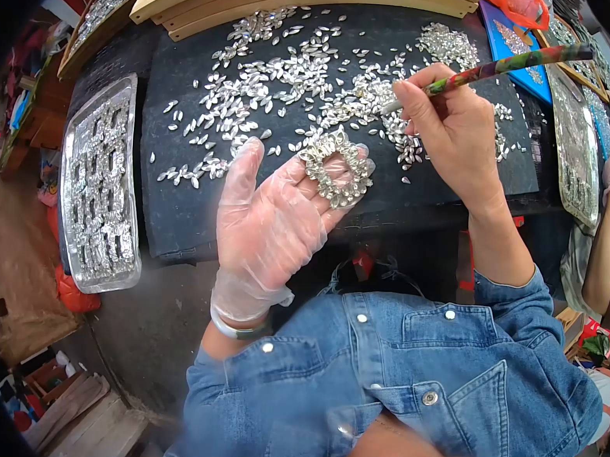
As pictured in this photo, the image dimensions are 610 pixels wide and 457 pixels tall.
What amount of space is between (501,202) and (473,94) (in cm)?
10.0

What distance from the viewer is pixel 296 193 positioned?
0.660 feet

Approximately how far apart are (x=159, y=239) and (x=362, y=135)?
252mm

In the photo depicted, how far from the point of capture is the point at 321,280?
1.288 feet

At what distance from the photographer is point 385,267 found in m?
0.444

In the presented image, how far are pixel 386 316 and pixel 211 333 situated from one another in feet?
0.708

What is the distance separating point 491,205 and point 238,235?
209mm

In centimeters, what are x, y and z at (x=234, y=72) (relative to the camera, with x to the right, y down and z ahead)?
(-8.6, -18.0, 22.5)

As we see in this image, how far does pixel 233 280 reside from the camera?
181mm

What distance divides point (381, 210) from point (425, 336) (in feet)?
0.439

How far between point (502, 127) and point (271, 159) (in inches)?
11.37

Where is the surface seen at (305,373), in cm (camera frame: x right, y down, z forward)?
(-0.2, 13.9, 19.9)

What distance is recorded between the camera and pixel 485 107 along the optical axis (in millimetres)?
119

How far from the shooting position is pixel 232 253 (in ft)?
0.559

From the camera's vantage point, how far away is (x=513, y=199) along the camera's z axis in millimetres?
211

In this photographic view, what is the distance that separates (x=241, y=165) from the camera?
6.24 inches

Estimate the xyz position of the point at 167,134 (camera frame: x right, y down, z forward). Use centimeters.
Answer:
(-16.8, -11.3, 23.7)

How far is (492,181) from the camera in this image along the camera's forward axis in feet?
0.480
